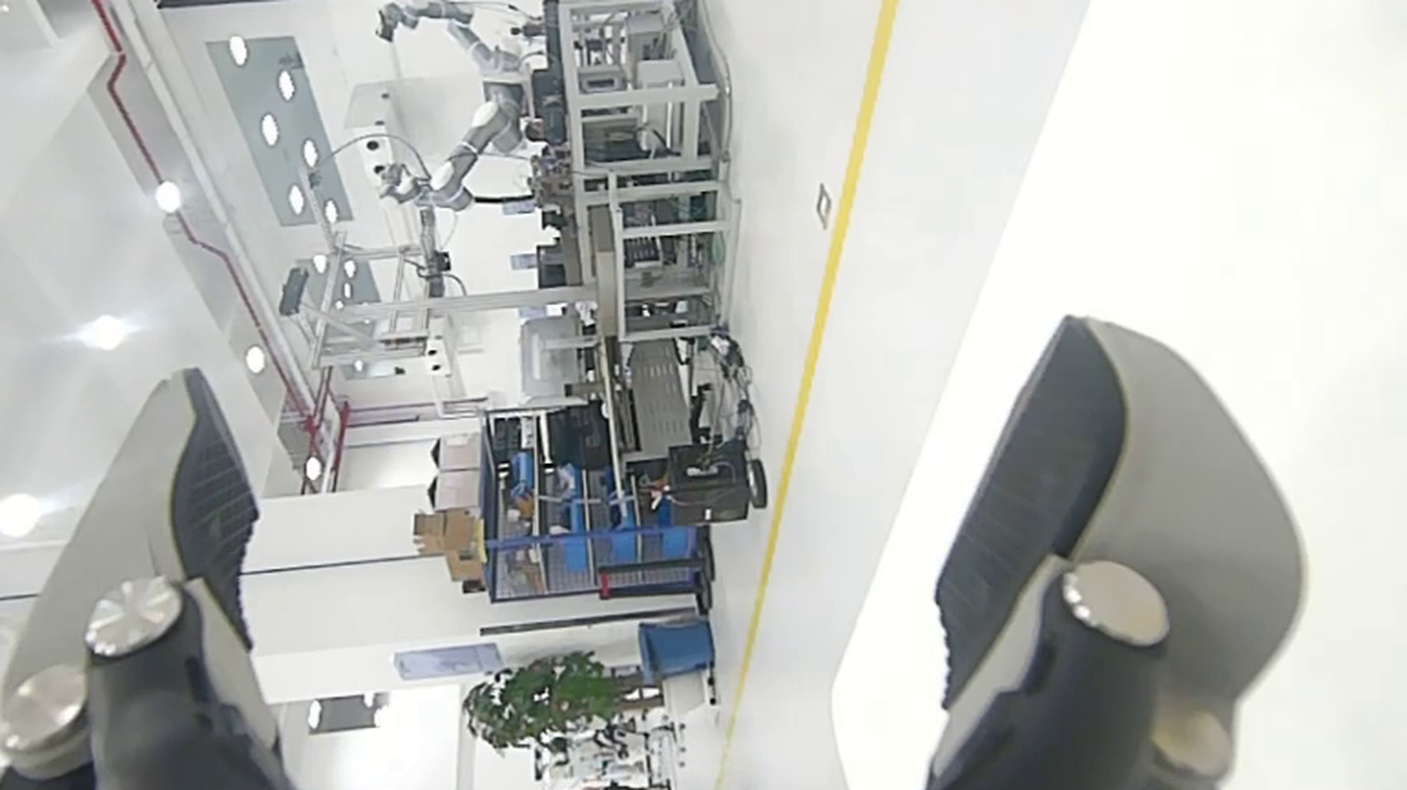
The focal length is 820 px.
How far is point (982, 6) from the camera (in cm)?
175.5
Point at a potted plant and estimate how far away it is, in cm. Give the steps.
Position in the image: (546, 697)
Edges: (468, 725), (617, 675)
Size in the image = √((617 - 468)² + (725 - 675)²) = 157 px
Physical size ≈ 118.0 cm
Depth = focal length × physical size / size in the image = 820 × 118.0 / 157 = 616.3 cm
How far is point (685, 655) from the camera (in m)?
5.716
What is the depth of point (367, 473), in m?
6.702
